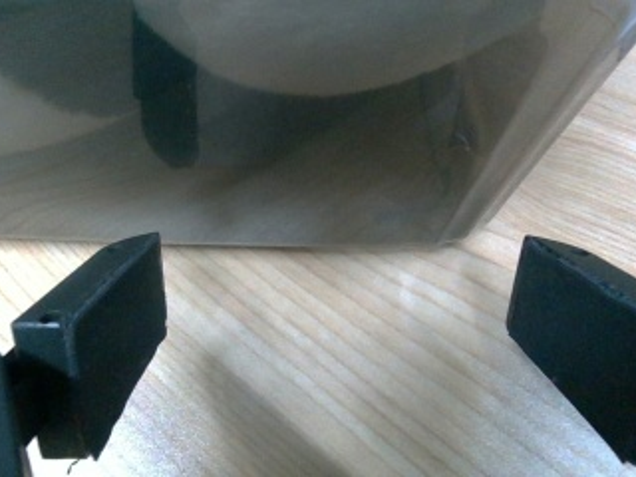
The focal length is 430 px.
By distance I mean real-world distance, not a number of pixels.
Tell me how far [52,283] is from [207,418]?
0.061 meters

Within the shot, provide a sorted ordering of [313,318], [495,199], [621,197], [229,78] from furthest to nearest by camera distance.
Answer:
[621,197]
[313,318]
[495,199]
[229,78]

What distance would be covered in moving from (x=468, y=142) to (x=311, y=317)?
6.6cm

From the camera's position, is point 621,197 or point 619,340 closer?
point 619,340

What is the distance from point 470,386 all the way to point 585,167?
0.090 metres

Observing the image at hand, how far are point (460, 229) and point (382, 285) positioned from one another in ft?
0.096

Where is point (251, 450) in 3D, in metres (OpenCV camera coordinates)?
(-0.016, 0.051, 0.103)

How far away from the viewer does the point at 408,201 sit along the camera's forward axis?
3.64 inches

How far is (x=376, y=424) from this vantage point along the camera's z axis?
107 millimetres

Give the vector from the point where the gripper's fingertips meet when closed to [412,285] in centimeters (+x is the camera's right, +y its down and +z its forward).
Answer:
(2.5, 0.7, 1.5)

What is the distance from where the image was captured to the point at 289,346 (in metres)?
0.117

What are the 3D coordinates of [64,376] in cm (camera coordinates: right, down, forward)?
(-3.7, 2.0, 6.0)

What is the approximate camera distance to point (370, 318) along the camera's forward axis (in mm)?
122

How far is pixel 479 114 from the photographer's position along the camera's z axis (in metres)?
0.069

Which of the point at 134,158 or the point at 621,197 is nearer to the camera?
the point at 134,158

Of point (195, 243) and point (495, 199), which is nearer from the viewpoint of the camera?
point (495, 199)

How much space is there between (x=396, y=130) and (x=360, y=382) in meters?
0.068

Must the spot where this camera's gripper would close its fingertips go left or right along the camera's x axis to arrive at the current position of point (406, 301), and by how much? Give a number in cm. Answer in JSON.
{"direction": "right", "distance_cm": 2.3}

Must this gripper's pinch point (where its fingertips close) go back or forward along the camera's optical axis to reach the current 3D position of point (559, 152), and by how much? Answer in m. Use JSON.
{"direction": "forward", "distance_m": 0.043}

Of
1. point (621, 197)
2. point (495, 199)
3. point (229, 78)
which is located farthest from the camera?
point (621, 197)

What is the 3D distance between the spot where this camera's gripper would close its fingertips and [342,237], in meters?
0.010

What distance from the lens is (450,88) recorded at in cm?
6.4

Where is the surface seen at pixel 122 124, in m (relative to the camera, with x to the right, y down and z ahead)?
(-0.033, -0.019, 0.071)

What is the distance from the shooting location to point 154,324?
8.4 centimetres

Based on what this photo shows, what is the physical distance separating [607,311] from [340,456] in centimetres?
6.5

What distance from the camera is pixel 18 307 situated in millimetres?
123

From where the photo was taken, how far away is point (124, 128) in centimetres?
7.2
